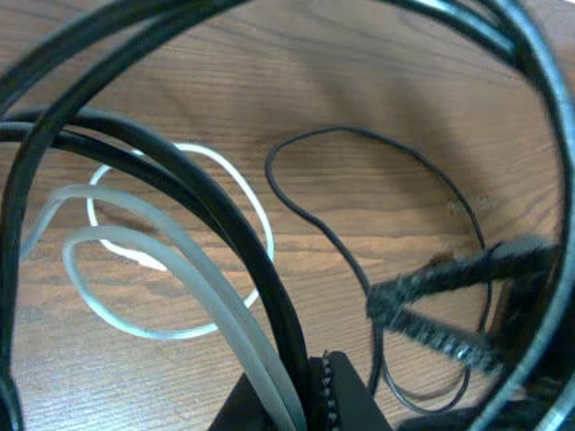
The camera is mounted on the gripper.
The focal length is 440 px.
Tell me the distance between the camera and the surface at [390, 257].
40 cm
Of the surface at [329, 390] and the surface at [311, 109], which one is farther from the camera?
The surface at [311, 109]
In this picture, how far from the camera is the surface at [485, 217]?
48 cm
How far away does the surface at [469, 70] sit from the point where this was shot?
52 cm
distance the surface at [311, 109] and the surface at [485, 217]
24 cm
How far apart, point to point, are the surface at [469, 70] and the surface at [390, 257]?
27 cm
Please estimate how far the surface at [329, 390] lies from the surface at [531, 98].
62 cm
How far back from the lens is the surface at [531, 98]?
57 cm
